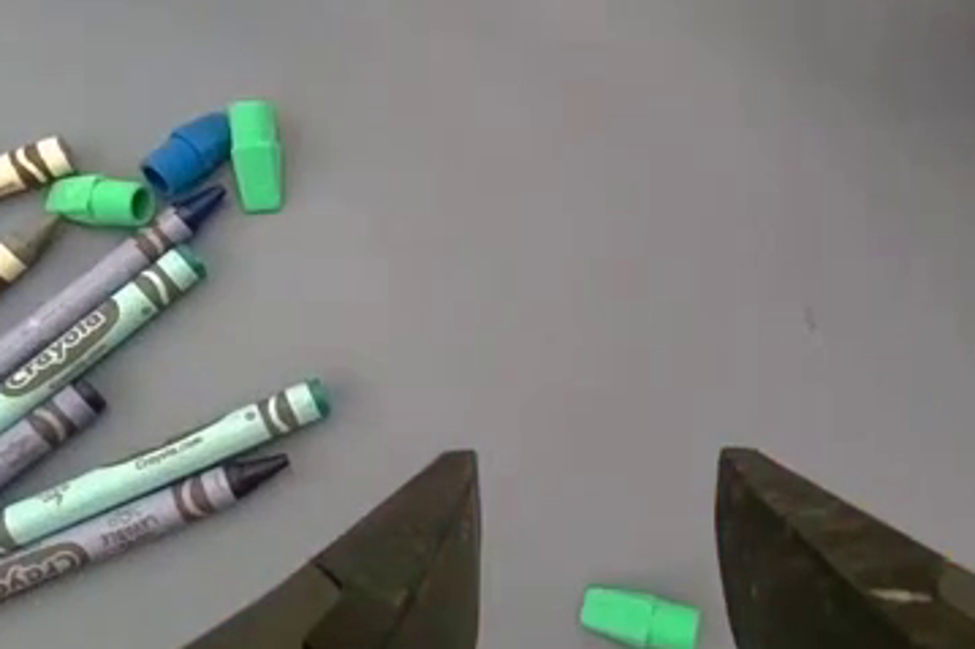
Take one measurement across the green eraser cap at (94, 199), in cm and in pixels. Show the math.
Real size ≈ 2.2 cm
Opposite edges: (51, 192), (153, 209)
Size in the image = √((153 − 51)² + (209 − 192)²) = 103 px
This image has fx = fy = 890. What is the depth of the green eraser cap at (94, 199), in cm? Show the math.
Distance = focal length × real size / size in the image = 890 × 2.2 / 103 = 19.0 cm
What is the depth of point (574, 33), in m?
0.226
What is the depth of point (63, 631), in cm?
17.8
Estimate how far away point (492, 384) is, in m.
0.201
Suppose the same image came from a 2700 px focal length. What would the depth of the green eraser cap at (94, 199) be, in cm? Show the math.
Distance = focal length × real size / size in the image = 2700 × 2.2 / 103 = 57.7 cm
